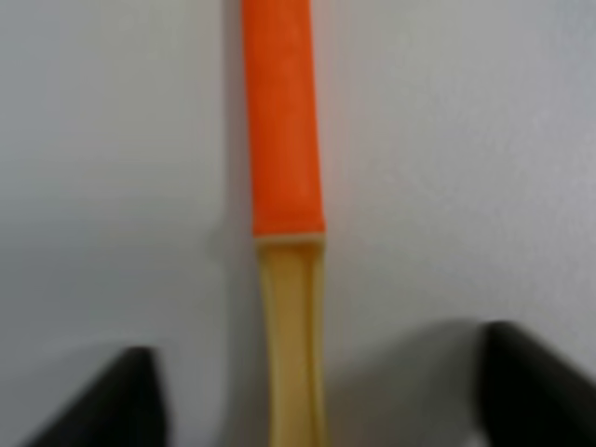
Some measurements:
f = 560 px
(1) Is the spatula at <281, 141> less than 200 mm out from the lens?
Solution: yep
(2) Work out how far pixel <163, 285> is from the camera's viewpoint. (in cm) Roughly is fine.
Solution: Approximately 12 cm.
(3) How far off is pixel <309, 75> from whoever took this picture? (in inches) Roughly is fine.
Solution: Roughly 5 in.
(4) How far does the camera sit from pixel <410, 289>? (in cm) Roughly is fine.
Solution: The camera is 12 cm from pixel <410, 289>.
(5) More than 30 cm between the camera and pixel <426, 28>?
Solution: nope
